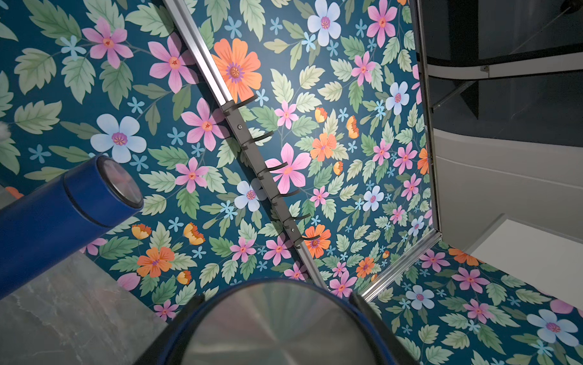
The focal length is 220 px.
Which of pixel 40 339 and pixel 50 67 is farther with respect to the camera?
pixel 50 67

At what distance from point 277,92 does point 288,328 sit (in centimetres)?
50.2

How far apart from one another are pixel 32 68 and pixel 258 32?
392mm

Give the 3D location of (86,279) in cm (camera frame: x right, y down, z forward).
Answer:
(-37.9, 16.7, 37.4)

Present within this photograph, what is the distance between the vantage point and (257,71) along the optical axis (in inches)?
18.74

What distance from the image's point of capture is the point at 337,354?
66mm

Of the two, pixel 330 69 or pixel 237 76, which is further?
pixel 330 69

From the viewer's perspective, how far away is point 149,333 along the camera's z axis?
1.469ft

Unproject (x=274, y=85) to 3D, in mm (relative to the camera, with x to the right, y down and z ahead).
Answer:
(-43, -211, 501)

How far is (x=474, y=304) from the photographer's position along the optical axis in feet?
2.597

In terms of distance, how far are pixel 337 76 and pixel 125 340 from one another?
27.79 inches

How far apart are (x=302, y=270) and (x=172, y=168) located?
1.619 feet

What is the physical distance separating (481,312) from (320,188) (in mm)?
699

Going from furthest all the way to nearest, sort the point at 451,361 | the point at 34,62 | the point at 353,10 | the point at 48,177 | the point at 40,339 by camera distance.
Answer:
the point at 451,361
the point at 353,10
the point at 48,177
the point at 34,62
the point at 40,339

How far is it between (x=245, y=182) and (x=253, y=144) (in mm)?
107

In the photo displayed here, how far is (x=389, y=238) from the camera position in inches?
34.41

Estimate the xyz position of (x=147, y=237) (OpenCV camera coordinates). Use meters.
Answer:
(-0.332, 0.118, 0.476)

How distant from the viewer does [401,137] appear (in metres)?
0.731

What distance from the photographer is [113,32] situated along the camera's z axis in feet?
1.170

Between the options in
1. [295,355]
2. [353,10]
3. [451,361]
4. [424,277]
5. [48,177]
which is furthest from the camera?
[424,277]

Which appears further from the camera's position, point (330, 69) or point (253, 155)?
point (330, 69)

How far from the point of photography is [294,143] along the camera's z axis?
0.568 meters

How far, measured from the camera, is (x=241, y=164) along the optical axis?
20.69 inches
